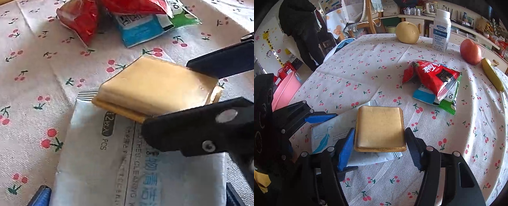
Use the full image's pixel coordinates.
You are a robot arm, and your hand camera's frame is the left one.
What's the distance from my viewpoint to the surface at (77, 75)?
about 17.7 centimeters
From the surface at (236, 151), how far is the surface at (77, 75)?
about 13.7 centimeters
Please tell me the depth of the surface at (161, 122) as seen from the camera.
about 10.0 centimeters
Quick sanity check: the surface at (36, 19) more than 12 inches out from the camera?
no
